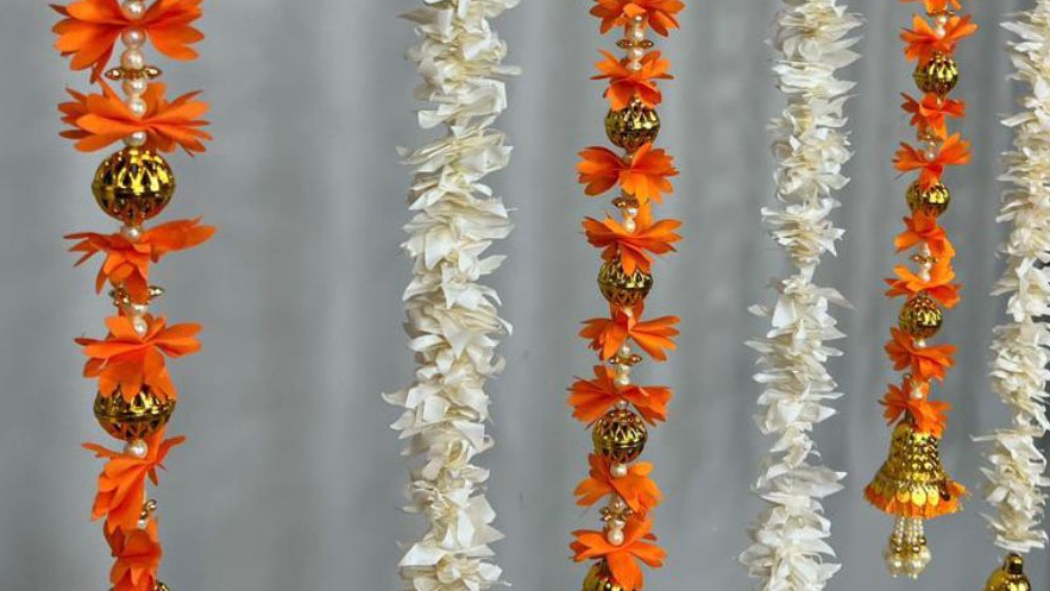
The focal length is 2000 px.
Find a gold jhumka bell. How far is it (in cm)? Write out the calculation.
Position in the image: (912, 497)
Edges: (909, 576), (912, 425)
Span in pixels = √((912 - 909)² + (576 - 425)²) = 151 px
True span ≈ 7.0 cm
Distance = focal length · true span / span in pixels = 2000 · 7.0 / 151 = 92.7 cm
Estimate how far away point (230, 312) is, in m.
0.81
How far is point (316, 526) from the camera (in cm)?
84.2
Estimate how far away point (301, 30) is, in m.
0.81
